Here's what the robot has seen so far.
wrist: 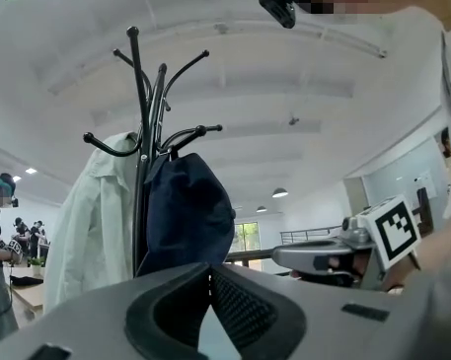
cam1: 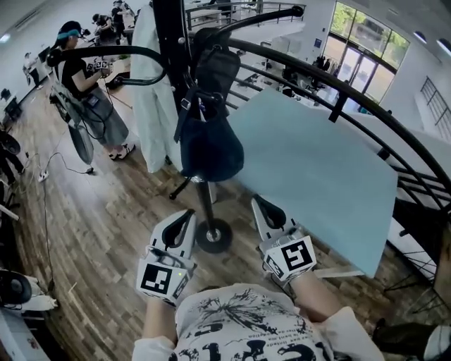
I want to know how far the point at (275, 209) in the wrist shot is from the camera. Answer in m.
Roughly 5.93 m

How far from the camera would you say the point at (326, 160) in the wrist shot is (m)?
Roughly 4.39 m

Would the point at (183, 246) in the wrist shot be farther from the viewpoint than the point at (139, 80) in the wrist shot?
No

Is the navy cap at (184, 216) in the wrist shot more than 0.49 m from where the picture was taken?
No

